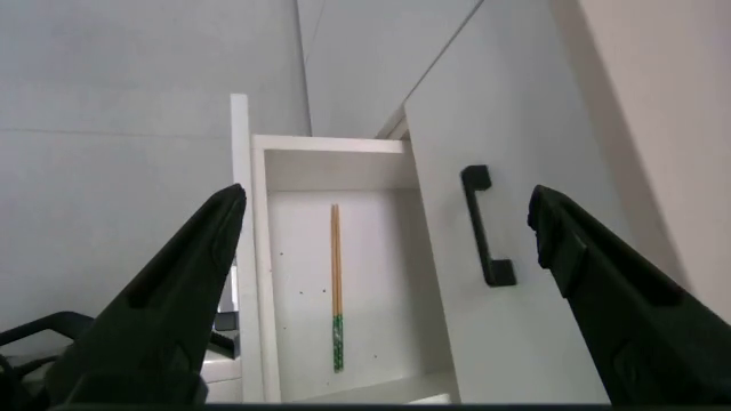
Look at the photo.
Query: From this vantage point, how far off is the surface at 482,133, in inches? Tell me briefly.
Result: 12.7 in.
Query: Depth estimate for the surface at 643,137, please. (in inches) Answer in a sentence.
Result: It's roughly 7.5 in from the lens.
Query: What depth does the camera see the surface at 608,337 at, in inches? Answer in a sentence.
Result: The camera is 3.3 in from the surface at 608,337.
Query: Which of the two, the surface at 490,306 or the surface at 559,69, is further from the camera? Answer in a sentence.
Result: The surface at 490,306 lies farther out.
